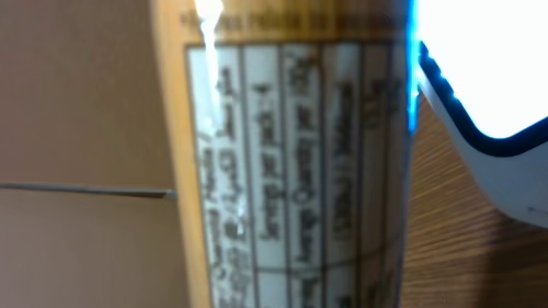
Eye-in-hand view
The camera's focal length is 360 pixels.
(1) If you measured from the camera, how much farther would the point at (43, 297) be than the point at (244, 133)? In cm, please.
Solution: 67.0
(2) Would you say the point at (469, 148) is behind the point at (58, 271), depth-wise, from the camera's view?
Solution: Nope
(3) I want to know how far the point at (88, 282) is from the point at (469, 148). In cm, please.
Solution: 82.5
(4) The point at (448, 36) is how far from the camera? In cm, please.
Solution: 11.8
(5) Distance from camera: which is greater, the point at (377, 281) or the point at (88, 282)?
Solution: point at (88, 282)
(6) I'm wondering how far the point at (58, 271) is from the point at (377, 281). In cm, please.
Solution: 84.5
